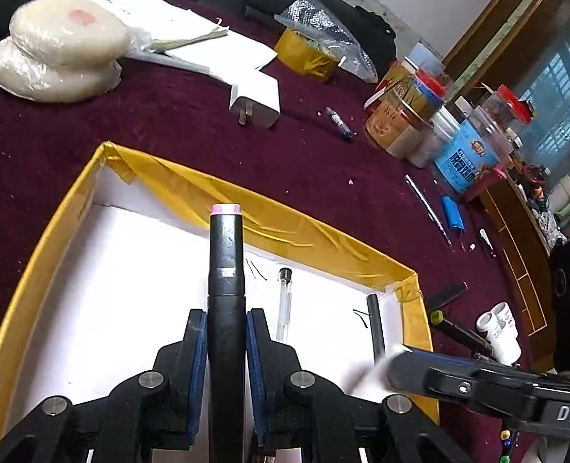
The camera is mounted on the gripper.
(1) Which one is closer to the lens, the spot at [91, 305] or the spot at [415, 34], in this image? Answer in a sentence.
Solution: Of the spot at [91, 305] and the spot at [415, 34], the one in front from the camera's view is the spot at [91, 305].
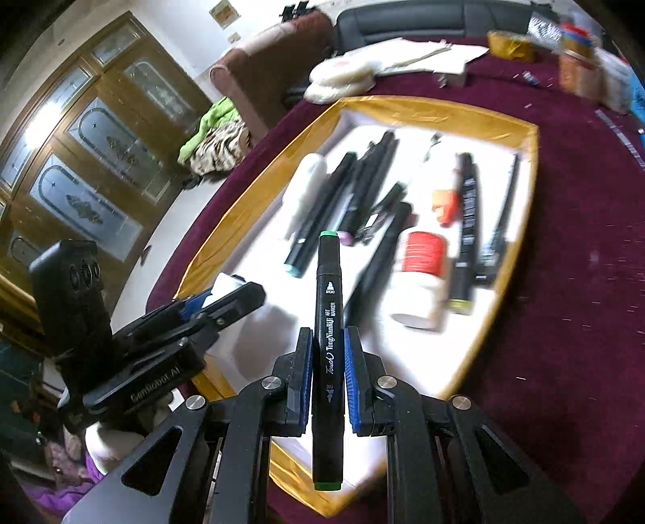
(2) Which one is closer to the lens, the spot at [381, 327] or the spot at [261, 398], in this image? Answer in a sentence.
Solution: Of the spot at [381, 327] and the spot at [261, 398], the one in front from the camera's view is the spot at [261, 398].
